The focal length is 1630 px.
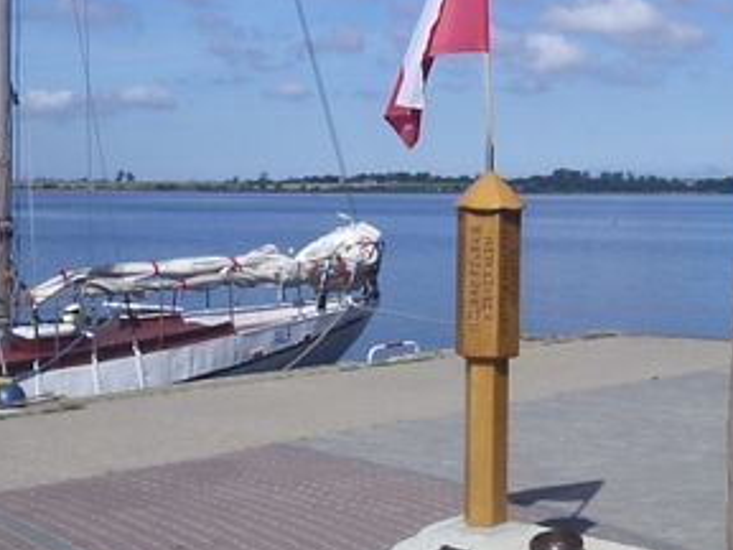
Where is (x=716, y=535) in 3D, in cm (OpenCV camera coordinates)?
(205, 153, 956)

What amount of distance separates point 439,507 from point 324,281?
53.5ft

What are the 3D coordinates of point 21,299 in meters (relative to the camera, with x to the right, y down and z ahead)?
(-4.91, 0.33, 23.92)

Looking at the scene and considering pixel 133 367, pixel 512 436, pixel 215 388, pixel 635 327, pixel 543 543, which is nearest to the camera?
pixel 543 543

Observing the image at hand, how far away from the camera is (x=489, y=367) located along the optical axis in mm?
8299

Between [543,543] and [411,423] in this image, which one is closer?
[543,543]

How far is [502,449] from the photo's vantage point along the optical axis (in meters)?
8.26

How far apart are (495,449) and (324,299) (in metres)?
18.7

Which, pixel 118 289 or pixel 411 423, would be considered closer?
pixel 411 423

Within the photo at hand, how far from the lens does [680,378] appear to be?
17.5 m

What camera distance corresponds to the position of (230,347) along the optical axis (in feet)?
77.5

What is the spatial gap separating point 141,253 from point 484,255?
6595 centimetres

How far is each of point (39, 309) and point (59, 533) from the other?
16831 millimetres

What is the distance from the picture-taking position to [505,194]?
8.27 metres

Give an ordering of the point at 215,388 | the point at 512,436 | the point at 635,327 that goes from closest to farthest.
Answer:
the point at 512,436 → the point at 215,388 → the point at 635,327

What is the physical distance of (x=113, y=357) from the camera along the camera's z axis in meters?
22.0

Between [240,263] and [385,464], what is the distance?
13742 millimetres

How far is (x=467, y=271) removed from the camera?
27.5 ft

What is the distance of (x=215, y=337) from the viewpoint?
78.0 feet

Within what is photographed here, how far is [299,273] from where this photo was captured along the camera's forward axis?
26.6 m

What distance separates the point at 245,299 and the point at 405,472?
3694 centimetres

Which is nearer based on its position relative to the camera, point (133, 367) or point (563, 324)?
point (133, 367)

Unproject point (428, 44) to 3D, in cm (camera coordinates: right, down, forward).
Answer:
(35, -128, 904)
